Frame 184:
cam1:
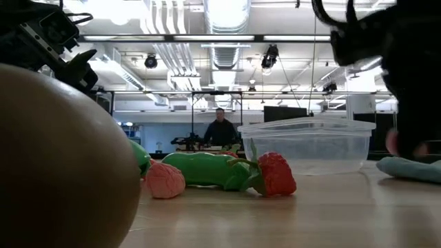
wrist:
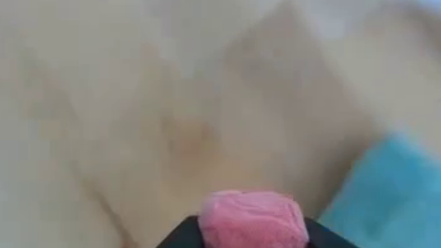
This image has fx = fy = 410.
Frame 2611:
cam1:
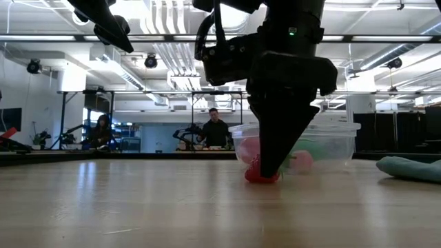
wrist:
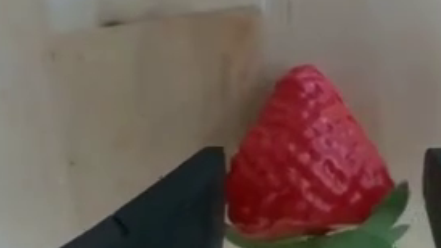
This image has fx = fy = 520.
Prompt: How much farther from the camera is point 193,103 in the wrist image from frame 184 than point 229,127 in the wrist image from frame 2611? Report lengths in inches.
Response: 0.9 inches.

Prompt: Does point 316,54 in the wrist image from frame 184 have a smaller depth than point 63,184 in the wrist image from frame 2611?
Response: No.

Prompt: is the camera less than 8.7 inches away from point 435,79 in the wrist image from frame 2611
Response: Yes.

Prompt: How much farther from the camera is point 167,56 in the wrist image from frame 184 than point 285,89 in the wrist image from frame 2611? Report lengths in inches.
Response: 1.5 inches.

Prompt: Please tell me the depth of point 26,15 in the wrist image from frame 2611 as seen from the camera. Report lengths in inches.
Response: Approximately 4.4 inches.

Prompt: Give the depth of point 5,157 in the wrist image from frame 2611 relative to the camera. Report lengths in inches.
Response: Approximately 4.7 inches.

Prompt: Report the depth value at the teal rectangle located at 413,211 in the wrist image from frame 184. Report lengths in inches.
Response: Approximately 5.2 inches.

